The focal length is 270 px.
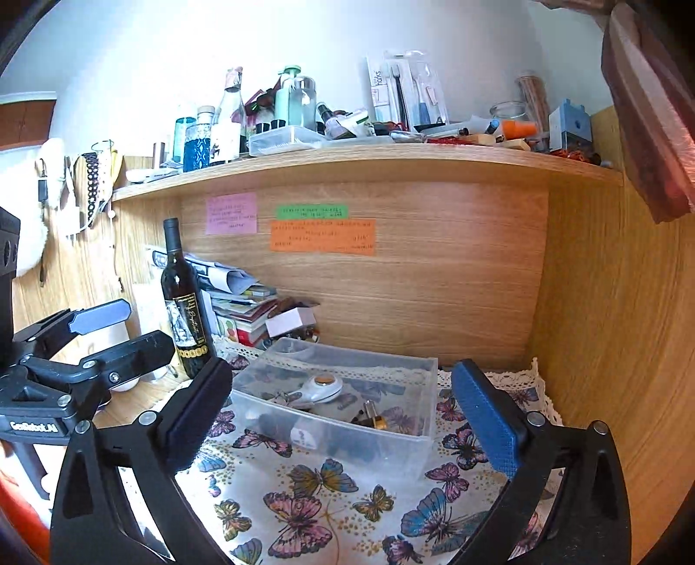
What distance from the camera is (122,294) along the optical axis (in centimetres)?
41.6

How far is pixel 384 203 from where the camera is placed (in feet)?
1.44

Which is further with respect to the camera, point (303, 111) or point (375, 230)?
point (375, 230)

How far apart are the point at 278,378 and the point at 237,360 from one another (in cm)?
8.8

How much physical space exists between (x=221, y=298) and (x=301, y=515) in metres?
0.39

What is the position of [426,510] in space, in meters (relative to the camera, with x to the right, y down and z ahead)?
(0.090, 0.234, 0.199)

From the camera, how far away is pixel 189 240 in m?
0.58

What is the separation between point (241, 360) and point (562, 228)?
597 millimetres

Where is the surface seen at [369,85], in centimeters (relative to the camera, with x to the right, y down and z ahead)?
(5.3, -37.7, 39.3)

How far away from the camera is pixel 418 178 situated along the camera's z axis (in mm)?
379

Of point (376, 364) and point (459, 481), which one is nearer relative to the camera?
point (459, 481)

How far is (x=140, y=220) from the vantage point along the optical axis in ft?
1.46

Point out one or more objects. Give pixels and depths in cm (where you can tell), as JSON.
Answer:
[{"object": "brass band", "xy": [374, 420]}, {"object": "dark wine bottle", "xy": [185, 304], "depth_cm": 39.2}, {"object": "clear plastic bin", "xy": [417, 448]}]

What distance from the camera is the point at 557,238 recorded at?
1.061 feet

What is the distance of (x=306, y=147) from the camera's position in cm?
23.2

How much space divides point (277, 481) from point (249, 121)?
55.8cm

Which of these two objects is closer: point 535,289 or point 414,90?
point 414,90

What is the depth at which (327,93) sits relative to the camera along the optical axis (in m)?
0.42
